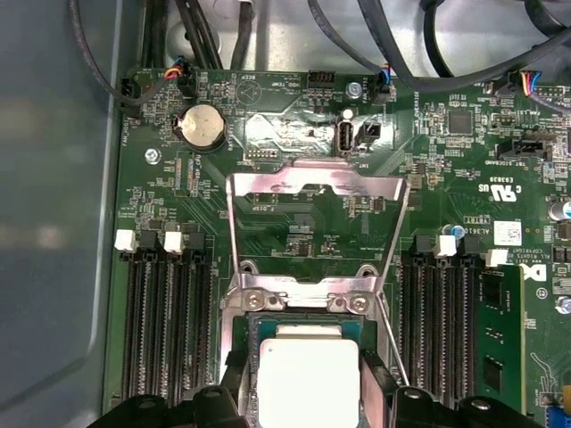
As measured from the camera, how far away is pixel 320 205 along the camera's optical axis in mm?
166

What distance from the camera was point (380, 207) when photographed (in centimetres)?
16.6

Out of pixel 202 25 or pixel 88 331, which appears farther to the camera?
pixel 202 25

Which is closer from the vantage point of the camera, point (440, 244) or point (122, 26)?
point (440, 244)

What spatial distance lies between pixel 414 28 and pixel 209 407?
19.9cm

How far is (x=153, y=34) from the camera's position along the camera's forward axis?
7.32 inches

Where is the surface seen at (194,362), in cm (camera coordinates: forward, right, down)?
(15.8, -4.0, 6.5)

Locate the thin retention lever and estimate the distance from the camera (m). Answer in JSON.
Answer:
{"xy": [400, 362], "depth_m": 0.157}

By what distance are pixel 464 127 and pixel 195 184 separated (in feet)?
0.430

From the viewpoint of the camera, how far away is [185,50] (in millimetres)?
187

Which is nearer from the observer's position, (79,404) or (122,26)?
(79,404)

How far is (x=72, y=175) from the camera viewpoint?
0.446 feet

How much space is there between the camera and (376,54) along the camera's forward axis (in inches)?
7.33

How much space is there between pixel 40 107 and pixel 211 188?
2.84 inches

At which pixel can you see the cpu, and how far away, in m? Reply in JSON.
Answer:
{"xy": [308, 369], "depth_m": 0.149}

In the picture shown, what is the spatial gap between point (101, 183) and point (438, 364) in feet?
0.562

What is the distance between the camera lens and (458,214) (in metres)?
0.166

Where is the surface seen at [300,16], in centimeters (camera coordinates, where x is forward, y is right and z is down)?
(18.7, 0.9, -10.7)

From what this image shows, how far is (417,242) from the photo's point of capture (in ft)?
0.483
